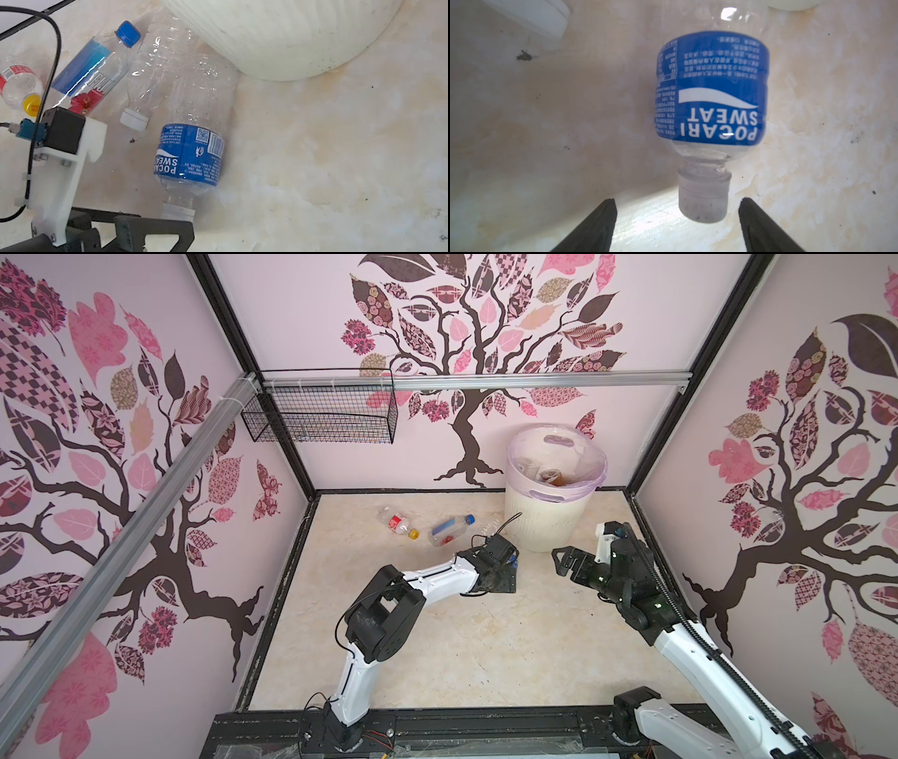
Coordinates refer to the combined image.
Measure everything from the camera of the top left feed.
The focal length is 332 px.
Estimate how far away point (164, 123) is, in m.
0.413
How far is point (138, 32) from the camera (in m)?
0.468
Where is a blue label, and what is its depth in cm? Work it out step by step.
Location: (187, 157)
Opposite edges: (158, 148), (221, 159)
Size in pixels = √((221 − 158)² + (159 − 148)²) = 64 px
True size ≈ 6.1 cm
Distance = focal length × true size / size in pixels = 332 × 6.1 / 64 = 31.6 cm
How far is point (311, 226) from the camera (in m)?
0.284
